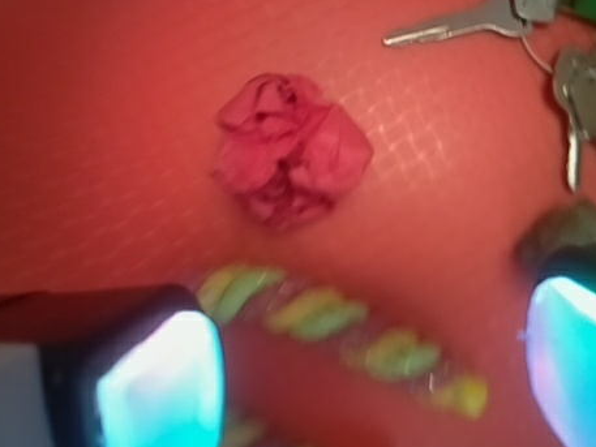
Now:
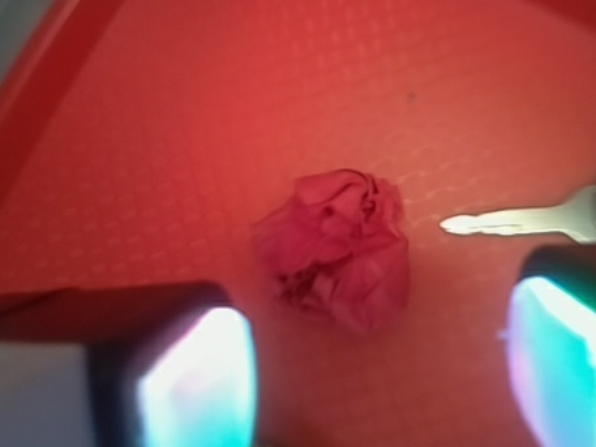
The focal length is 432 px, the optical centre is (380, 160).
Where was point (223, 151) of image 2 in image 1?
[167, 15]
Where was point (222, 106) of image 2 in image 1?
out of view
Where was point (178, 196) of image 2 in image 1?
[132, 65]
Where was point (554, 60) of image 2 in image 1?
out of view
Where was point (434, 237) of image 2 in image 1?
[379, 52]
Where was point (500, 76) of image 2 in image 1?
out of view
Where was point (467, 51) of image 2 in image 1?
out of view
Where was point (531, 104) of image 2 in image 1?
out of view
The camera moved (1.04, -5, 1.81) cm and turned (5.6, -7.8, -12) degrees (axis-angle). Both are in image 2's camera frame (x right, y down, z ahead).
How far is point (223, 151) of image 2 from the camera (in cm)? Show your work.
In image 1: (167, 15)
Lens distortion: too large to triangulate
Depth by eye ≈ 15.9 cm
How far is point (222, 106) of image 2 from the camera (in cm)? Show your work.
In image 1: out of view, so can't triangulate
Depth by eye ≈ 16.2 cm
